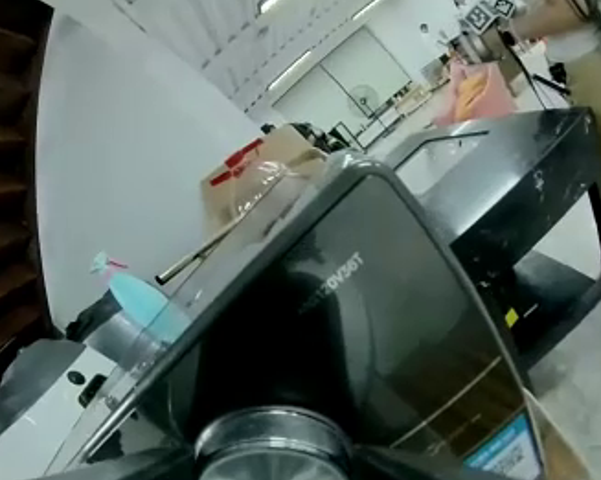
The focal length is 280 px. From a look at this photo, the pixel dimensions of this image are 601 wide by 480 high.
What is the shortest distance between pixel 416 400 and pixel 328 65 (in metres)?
7.22

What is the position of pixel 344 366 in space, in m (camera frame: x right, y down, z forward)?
(0.016, 0.042, 0.087)

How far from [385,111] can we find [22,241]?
710.0cm

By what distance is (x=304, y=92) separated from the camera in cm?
620.1

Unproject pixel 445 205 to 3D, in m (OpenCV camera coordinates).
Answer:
(0.337, -0.091, 0.633)

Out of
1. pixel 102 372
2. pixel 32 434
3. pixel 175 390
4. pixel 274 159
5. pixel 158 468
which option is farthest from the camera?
pixel 274 159

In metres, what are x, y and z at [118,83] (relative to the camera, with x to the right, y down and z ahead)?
(-0.950, -0.911, 1.307)

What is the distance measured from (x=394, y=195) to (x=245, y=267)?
50 millimetres

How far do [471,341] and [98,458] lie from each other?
7.07 inches

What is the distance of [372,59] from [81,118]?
21.995ft

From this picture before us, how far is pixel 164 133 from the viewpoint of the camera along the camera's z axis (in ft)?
4.65

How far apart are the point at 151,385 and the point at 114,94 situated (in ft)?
5.84

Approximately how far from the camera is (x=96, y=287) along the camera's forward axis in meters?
1.45

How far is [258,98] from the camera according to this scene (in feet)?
20.05

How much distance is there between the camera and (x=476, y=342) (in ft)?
0.30

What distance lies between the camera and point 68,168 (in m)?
1.30

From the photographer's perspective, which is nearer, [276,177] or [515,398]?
[515,398]

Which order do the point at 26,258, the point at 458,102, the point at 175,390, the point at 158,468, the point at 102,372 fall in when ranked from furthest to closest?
1. the point at 458,102
2. the point at 26,258
3. the point at 102,372
4. the point at 175,390
5. the point at 158,468

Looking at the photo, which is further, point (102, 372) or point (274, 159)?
point (274, 159)

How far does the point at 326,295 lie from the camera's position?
8.4cm

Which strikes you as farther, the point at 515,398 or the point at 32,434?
the point at 32,434

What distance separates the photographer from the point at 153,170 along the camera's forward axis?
56.36 inches

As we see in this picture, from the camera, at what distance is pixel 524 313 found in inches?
28.57
